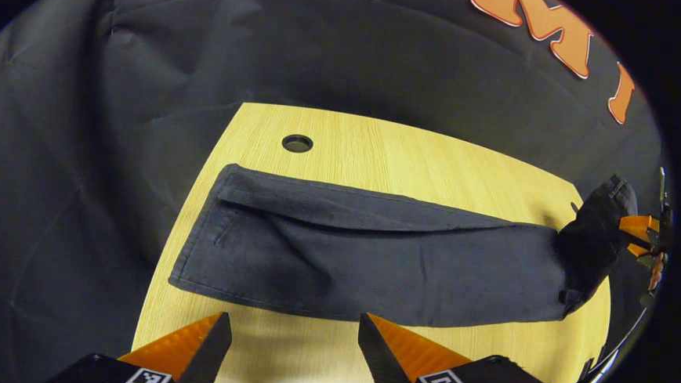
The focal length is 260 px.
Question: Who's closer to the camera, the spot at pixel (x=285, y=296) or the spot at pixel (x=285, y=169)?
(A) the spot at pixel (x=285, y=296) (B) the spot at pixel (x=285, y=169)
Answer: (A)

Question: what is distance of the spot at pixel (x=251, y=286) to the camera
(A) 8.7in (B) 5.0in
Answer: (A)

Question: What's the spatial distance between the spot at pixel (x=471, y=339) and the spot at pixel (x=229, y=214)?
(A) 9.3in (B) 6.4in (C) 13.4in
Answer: (C)

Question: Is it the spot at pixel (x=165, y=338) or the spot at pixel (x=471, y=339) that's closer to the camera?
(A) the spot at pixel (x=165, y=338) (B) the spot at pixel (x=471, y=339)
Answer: (A)

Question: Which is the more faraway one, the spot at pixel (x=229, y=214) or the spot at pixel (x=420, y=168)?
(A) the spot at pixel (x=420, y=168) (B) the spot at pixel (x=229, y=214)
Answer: (A)

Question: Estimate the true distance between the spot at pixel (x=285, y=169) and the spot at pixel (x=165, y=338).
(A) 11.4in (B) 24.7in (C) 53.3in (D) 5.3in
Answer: (A)

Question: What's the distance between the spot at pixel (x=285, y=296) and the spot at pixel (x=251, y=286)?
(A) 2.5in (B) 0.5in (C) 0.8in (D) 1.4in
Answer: (D)

